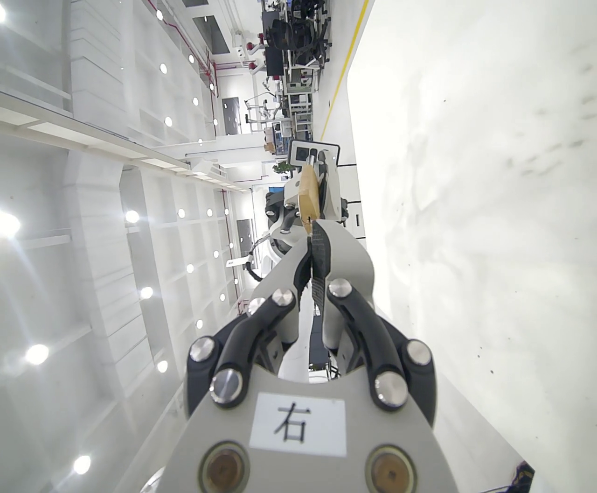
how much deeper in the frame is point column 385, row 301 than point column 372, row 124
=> around 7.2 centimetres
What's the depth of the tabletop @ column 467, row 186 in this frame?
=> around 21.7 centimetres
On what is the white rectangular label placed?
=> On the gripper's grey body
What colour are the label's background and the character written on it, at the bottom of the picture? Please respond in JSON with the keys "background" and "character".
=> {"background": "white", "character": "black"}
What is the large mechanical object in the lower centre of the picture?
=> A robotic gripper
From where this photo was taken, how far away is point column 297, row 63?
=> around 394.3 centimetres
